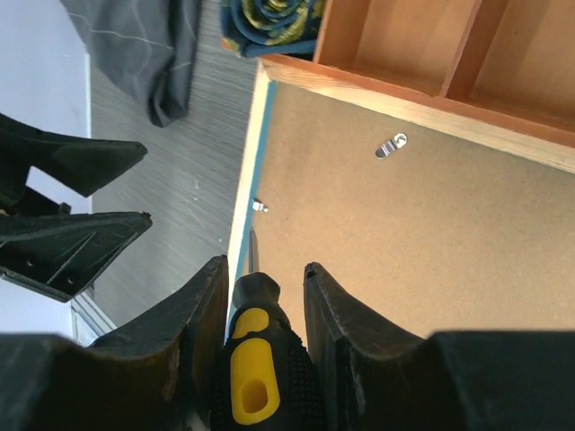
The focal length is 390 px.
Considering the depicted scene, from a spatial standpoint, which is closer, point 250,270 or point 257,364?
point 257,364

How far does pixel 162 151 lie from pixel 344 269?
0.878 feet

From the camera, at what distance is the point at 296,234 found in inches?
13.31

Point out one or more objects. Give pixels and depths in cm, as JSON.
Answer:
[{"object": "black-and-yellow screwdriver", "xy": [254, 377], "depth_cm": 9.3}]

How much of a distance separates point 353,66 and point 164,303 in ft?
0.758

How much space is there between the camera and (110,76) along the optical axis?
1.447 feet

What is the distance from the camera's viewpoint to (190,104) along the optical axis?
0.404 meters

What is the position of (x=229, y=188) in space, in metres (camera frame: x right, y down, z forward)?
(-0.059, -0.028, 0.393)

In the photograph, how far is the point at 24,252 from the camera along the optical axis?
0.241 m

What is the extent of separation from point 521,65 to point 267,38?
0.151 meters

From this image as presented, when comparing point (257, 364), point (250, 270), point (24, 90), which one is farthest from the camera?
point (24, 90)

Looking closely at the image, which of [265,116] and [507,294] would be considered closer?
[507,294]

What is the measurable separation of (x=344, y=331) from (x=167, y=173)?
415 mm

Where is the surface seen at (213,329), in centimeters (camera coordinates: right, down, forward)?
(-2.2, 3.3, 11.2)

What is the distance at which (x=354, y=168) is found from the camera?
0.288 m

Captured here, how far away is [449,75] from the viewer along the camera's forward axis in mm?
198

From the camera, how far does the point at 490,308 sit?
248 millimetres

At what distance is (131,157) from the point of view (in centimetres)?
32.1
